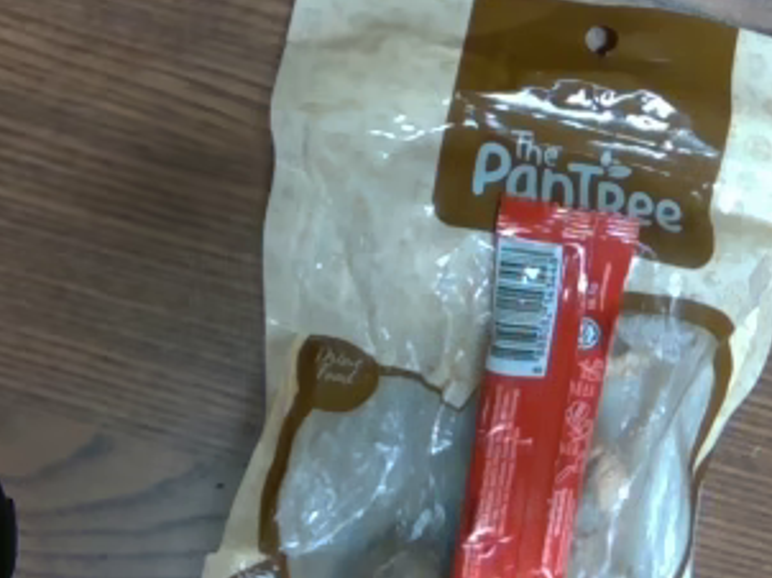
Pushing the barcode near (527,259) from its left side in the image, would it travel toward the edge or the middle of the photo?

the edge

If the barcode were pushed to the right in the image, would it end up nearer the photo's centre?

no

